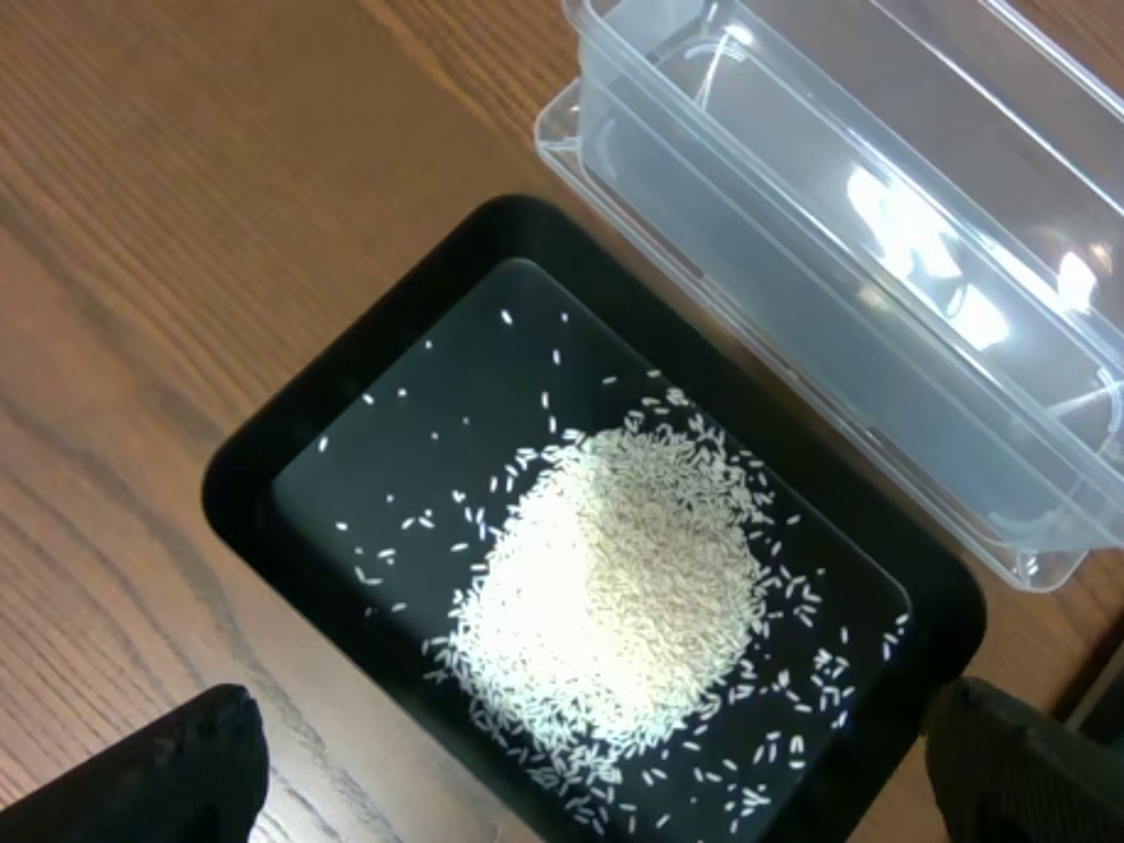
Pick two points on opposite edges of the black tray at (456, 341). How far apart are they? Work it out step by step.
Actual size ≈ 28.3 cm
Edges: (348, 332), (865, 804)
Size in pixels = √((865 - 348)² + (804 - 332)²) = 700 px
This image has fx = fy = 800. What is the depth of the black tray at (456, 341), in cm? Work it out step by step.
Depth = focal length × actual size / size in pixels = 800 × 28.3 / 700 = 32.3 cm
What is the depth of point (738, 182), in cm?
29.1
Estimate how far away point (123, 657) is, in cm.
31.3
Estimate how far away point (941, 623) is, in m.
0.343
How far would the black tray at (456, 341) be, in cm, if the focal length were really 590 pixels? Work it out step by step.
Depth = focal length × actual size / size in pixels = 590 × 28.3 / 700 = 23.9 cm
